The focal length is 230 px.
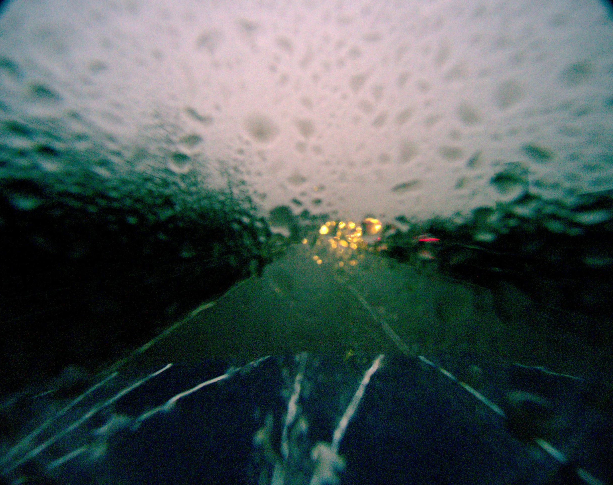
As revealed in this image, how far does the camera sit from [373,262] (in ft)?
48.8

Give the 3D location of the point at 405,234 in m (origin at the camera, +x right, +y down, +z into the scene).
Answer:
(26.37, -2.19, 60.86)

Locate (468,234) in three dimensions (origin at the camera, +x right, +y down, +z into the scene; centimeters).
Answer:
(2192, -106, 3076)

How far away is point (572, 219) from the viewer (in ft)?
57.5

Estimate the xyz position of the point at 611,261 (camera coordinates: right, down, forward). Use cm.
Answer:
(636, 38, 476)

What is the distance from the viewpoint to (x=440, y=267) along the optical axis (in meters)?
11.0

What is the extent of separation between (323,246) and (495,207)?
350 cm

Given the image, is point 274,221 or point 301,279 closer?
point 301,279

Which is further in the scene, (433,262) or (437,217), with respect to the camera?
(437,217)

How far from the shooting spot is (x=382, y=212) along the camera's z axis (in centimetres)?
321

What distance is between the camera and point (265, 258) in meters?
18.8

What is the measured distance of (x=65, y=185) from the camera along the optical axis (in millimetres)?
16622

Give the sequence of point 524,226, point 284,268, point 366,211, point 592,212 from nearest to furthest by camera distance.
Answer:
point 366,211 → point 284,268 → point 592,212 → point 524,226

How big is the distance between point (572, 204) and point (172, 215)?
41.2 meters

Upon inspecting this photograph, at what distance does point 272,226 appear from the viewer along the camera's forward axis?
73.8 m

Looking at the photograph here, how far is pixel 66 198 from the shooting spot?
54.6 feet

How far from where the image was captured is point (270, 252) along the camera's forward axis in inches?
692

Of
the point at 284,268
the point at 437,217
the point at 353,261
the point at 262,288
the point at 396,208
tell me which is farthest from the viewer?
the point at 437,217

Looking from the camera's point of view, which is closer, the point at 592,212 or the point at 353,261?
the point at 353,261

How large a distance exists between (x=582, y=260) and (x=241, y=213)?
4140 centimetres

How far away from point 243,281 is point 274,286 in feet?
5.81

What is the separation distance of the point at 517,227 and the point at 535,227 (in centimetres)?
166

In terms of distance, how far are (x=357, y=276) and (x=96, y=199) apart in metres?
20.6
